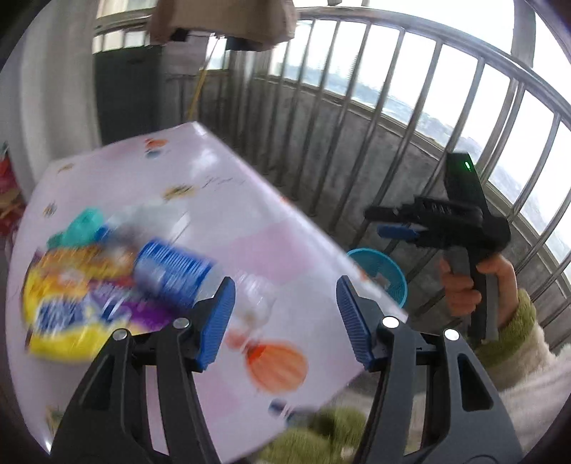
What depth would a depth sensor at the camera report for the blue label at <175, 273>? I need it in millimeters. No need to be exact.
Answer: 183
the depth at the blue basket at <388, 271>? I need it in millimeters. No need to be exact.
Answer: 701
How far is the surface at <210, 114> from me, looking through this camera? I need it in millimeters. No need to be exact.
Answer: 1567
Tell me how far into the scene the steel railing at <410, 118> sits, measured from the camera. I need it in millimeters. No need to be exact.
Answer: 615
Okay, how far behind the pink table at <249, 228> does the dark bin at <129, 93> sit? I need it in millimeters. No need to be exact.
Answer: 287
